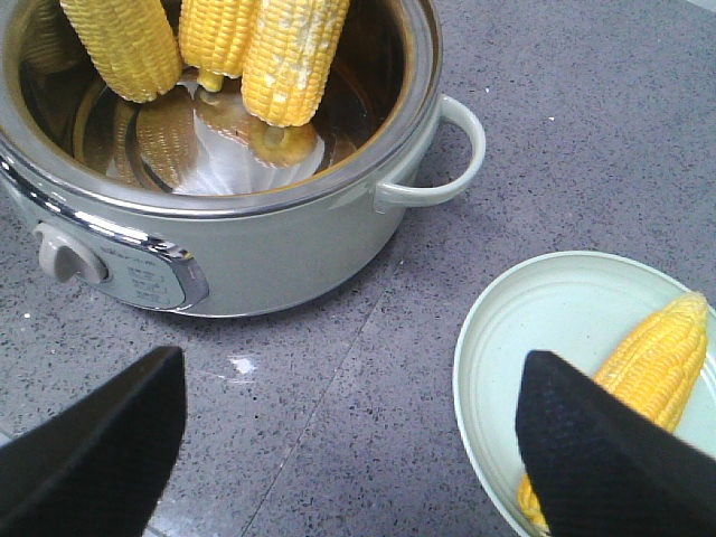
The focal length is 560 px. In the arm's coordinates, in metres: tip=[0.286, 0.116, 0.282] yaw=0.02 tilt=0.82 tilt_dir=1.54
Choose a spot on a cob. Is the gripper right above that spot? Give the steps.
Cob: at (215, 27)
Going straight down, the gripper lands at: (327, 471)
Offset right in the picture ≈ -0.075 m
Offset up in the picture ≈ 0.230 m
Picture right, in the arm's axes = (cos(yaw), sin(yaw)) = (cos(0.02), sin(0.02)) = (1.000, 0.020)
Picture up, in the arm's axes = (-sin(yaw), cos(yaw)) = (-0.020, 1.000)
Move = offset right × picture right + offset up × picture up = -0.075 × (1.000, 0.020) + 0.230 × (-0.020, 1.000) = (-0.080, 0.229) m
Goal = tip + move = (0.286, 0.116) + (-0.080, 0.229) = (0.206, 0.345) m
Distance to move = √((-0.080)² + 0.229²) = 0.243 m
Lined up (within 0.02 m)? 0.243 ≥ 0.02, so no
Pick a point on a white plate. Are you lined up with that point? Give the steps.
White plate: at (571, 304)
Going straight down, the gripper lands at: (327, 471)
Offset right in the picture ≈ 0.159 m
Offset up in the picture ≈ 0.107 m
Picture right, in the arm's axes = (cos(yaw), sin(yaw)) = (cos(0.02), sin(0.02)) = (1.000, 0.020)
Picture up, in the arm's axes = (-sin(yaw), cos(yaw)) = (-0.020, 1.000)
Move = offset right × picture right + offset up × picture up = 0.159 × (1.000, 0.020) + 0.107 × (-0.020, 1.000) = (0.157, 0.110) m
Goal = tip + move = (0.286, 0.116) + (0.157, 0.110) = (0.443, 0.226) m
Distance to move = √(0.157² + 0.110²) = 0.192 m
Lined up (within 0.02 m)? 0.192 ≥ 0.02, so no
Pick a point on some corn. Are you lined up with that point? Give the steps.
Corn: at (652, 369)
Going straight down, the gripper lands at: (327, 471)
Offset right in the picture ≈ 0.181 m
Offset up in the picture ≈ 0.054 m
Picture right, in the arm's axes = (cos(yaw), sin(yaw)) = (cos(0.02), sin(0.02)) = (1.000, 0.020)
Picture up, in the arm's axes = (-sin(yaw), cos(yaw)) = (-0.020, 1.000)
Move = offset right × picture right + offset up × picture up = 0.181 × (1.000, 0.020) + 0.054 × (-0.020, 1.000) = (0.180, 0.058) m
Goal = tip + move = (0.286, 0.116) + (0.180, 0.058) = (0.466, 0.174) m
Distance to move = √(0.180² + 0.058²) = 0.189 m
Lined up (within 0.02 m)? 0.189 ≥ 0.02, so no
